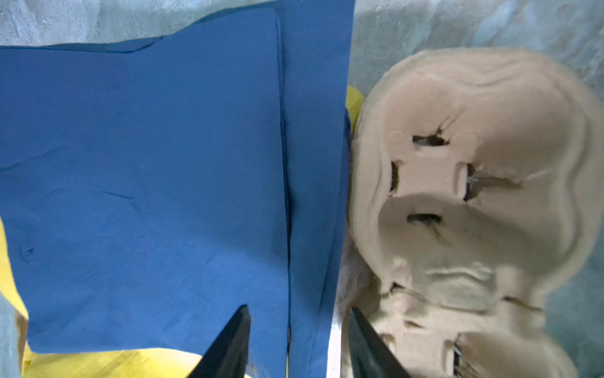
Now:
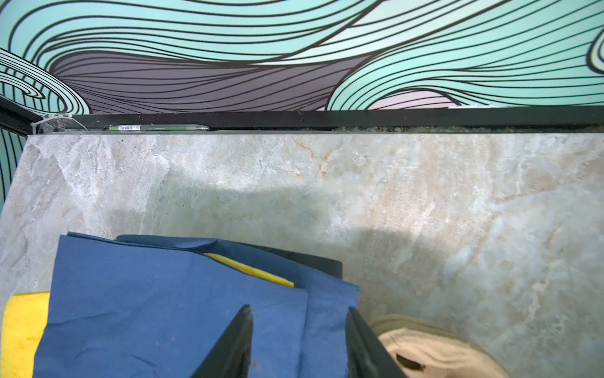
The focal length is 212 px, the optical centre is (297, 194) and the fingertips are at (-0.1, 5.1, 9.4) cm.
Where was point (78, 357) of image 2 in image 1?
[44, 200]
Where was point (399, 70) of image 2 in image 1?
out of view
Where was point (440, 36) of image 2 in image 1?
out of view
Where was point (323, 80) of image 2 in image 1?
out of view
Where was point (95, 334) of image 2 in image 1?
[52, 174]
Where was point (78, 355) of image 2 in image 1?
[43, 199]
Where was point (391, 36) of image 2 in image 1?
out of view
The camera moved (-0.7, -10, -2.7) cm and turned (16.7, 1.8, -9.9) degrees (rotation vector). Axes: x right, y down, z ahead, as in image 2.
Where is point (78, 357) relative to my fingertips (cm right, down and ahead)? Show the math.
Match in image 1: (44, 200)
Lens distortion: small
Without the rotation = (44, 200) rotated by (-16.7, -1.8, 9.9) degrees = (19, 217)
Parallax in y = 217 - 357 = -140 px
Pixels from centre = 217 - 194 = 23 px
Depth = (focal length · move down - pixels from centre · move ahead) / parallax = (212 · (-10) - 23 · (-2.7)) / (-140) = (-2120 - (-62.1)) / (-140) = -2057.9 / (-140) = 14.7 cm
Right of the camera ≈ -15.3 cm
Down from the camera ≈ 10.6 cm
Offset = (right, down, depth) - fingertips = (-15.3, 10.6, 14.7) - (-0.1, 5.1, 9.4) = (-15.2, 5.5, 5.3) cm
Would closing now pinch that exact spot? no
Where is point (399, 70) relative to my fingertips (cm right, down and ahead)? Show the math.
Match in image 1: out of view, so can't triangulate
Depth ≈ 21.7 cm
Right of the camera ≈ 10.4 cm
Down from the camera ≈ -11.9 cm
Offset = (right, down, depth) - fingertips = (10.4, -11.9, 21.7) - (-0.1, 5.1, 9.4) = (10.5, -17.0, 12.3) cm
Would closing now pinch that exact spot? no
